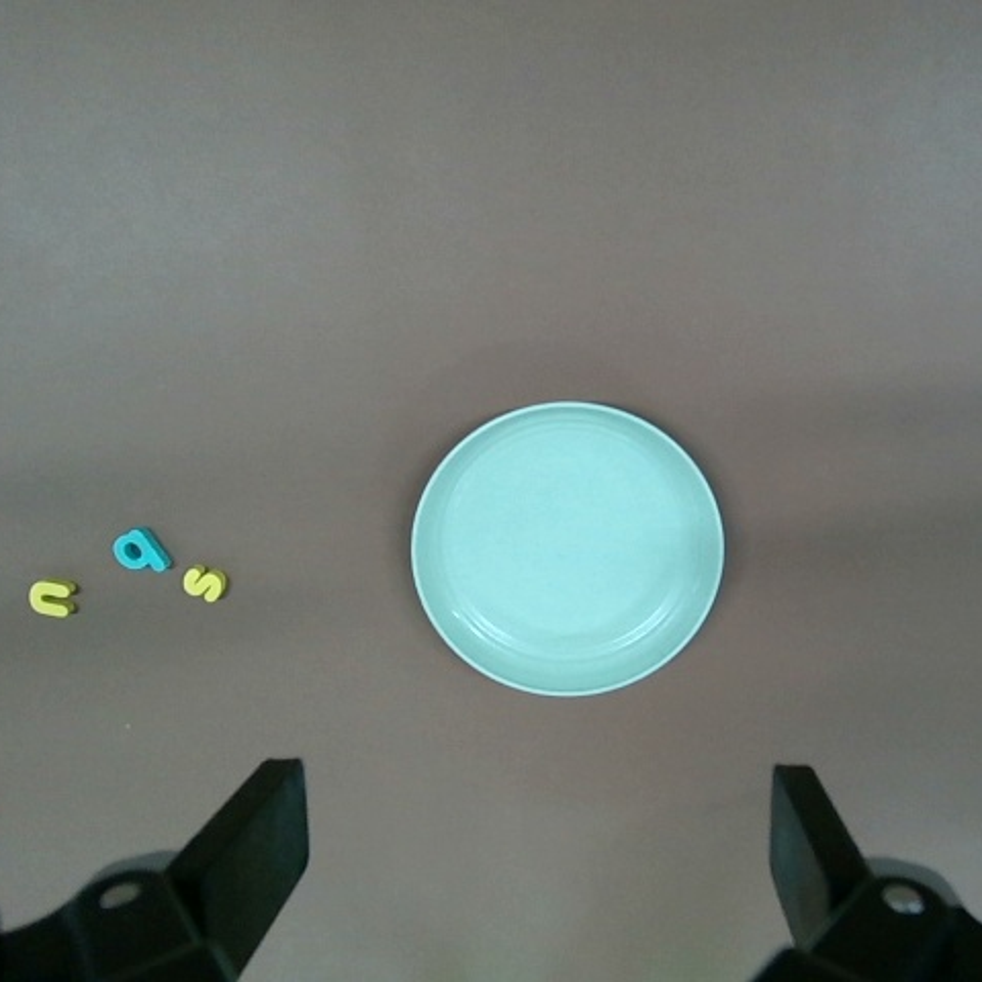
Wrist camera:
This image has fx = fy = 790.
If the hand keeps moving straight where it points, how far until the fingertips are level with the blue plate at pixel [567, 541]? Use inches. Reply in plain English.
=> The forward distance from the fingertips along the gripper's axis to the blue plate at pixel [567, 541] is 14.3 in.
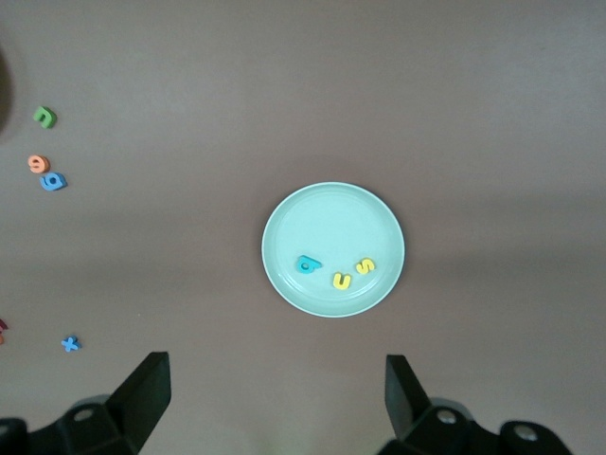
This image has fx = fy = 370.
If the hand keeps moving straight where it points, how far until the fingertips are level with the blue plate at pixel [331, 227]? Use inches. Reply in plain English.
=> The forward distance from the fingertips along the gripper's axis to the blue plate at pixel [331, 227] is 14.4 in.
